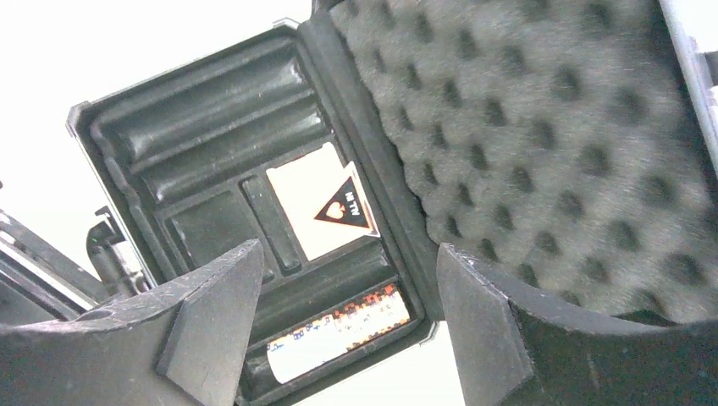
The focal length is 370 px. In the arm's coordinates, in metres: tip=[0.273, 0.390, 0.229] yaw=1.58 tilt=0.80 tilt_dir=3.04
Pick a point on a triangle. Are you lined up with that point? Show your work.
Triangle: at (342, 211)
Where the gripper would land if lowered vertically: (328, 207)
Error right in the picture ~ 0.012 m
Error up in the picture ~ -0.004 m
Picture right, in the arm's axes = (cos(yaw), sin(yaw)) = (cos(1.58), sin(1.58)) = (-0.009, 1.000)
Picture up, in the arm's axes = (-sin(yaw), cos(yaw)) = (-1.000, -0.009)
Move = error right * picture right + error up * picture up = 0.012 * (-0.009, 1.000) + (-0.004) * (-1.000, -0.009) = (0.004, 0.012) m
Target = tip + move = (0.273, 0.390) + (0.004, 0.012) = (0.277, 0.402) m
Distance to move = sqrt(0.004**2 + 0.012**2) = 0.013 m
Lined up (within 0.02 m)? 0.013 < 0.02, so yes
